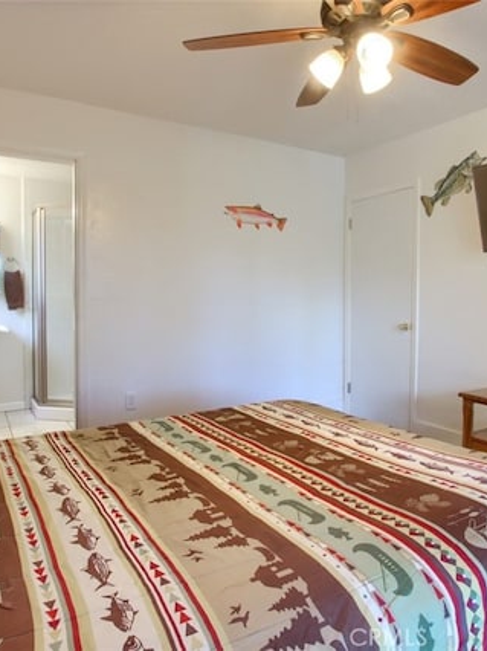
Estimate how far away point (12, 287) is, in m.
4.844
